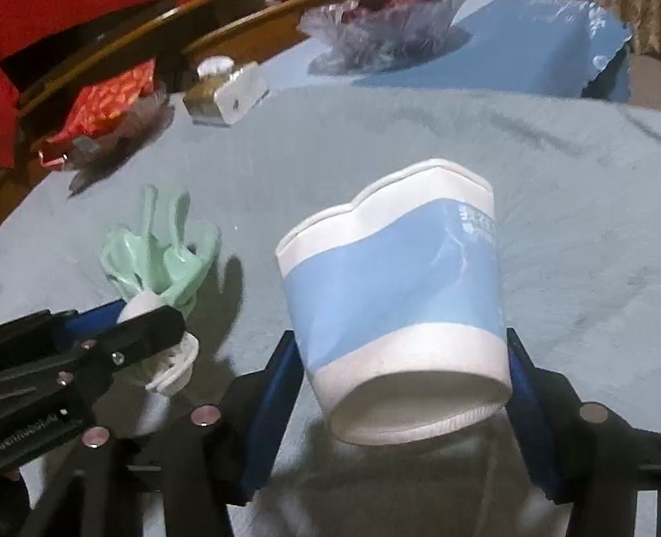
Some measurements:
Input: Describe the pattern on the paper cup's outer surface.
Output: The cup is white with a wide light blue band around it.
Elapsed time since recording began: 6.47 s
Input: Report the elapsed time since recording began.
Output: The elapsed time since recording began is 6.47 s.
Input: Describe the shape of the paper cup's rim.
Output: Bent and wavy, dented inward
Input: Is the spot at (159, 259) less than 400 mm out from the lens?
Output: yes
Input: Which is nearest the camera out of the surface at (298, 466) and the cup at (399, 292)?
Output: the cup at (399, 292)
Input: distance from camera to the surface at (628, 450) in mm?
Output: ~56 mm
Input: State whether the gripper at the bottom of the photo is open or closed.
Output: The gripper is open, with its jaws apart on either side of a paper cup.
